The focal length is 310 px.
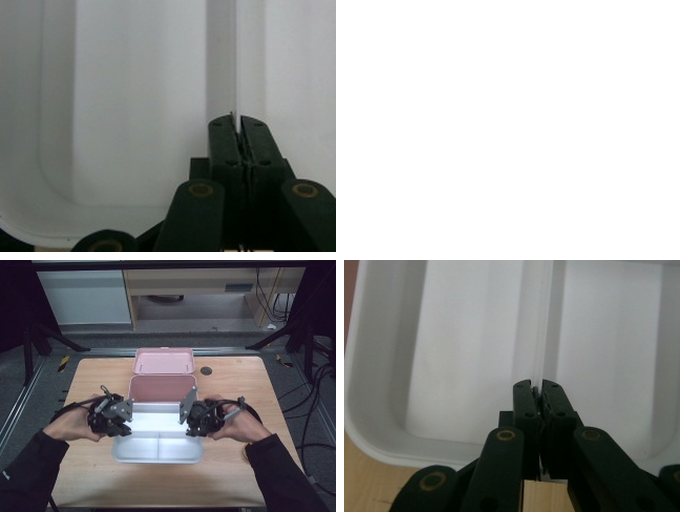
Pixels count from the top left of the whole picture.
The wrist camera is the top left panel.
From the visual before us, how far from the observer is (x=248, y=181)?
81 mm

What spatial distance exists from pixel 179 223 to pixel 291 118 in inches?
5.99

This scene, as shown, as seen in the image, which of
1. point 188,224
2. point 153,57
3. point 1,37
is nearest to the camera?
point 188,224

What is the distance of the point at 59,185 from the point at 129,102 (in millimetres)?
69

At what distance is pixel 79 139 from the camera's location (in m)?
0.207

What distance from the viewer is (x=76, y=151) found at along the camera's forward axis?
0.206 m

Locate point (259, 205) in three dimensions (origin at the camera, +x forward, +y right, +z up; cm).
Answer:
(7.9, 2.4, -2.1)

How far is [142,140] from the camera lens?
0.202 meters

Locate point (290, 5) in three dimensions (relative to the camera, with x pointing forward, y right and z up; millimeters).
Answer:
(191, 81, 81)

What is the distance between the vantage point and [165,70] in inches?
7.93

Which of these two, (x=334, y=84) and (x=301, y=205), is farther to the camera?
(x=334, y=84)

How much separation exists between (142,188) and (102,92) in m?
0.067

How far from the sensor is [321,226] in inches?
2.27

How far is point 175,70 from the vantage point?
20.1 centimetres

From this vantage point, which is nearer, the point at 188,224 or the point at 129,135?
the point at 188,224

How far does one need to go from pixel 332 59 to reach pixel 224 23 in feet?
0.247

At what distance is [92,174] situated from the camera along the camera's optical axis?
205 millimetres
